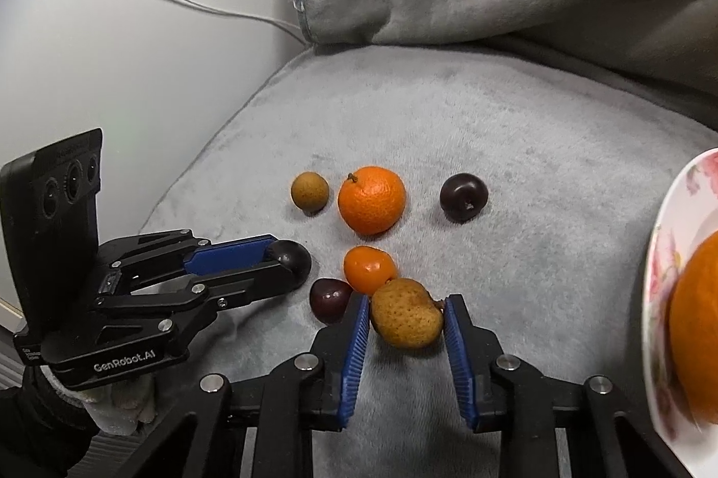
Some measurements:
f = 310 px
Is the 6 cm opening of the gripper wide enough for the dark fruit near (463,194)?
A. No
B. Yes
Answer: B
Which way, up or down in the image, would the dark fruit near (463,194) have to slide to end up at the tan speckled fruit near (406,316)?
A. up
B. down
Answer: B
